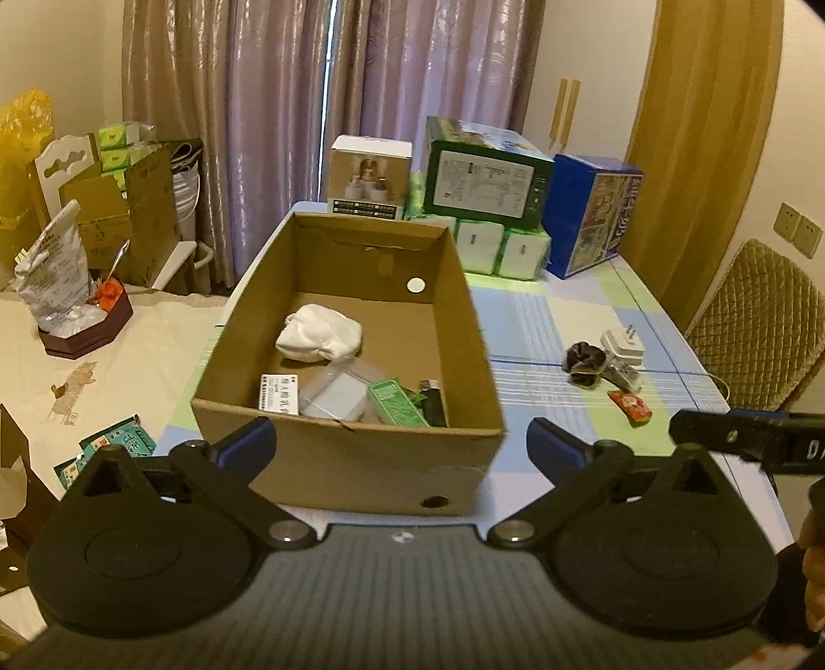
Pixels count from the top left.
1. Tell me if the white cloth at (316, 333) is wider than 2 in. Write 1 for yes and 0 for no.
1
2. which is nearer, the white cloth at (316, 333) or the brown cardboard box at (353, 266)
Looks like the white cloth.
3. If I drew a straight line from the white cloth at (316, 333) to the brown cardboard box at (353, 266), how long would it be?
Around 0.139 m.
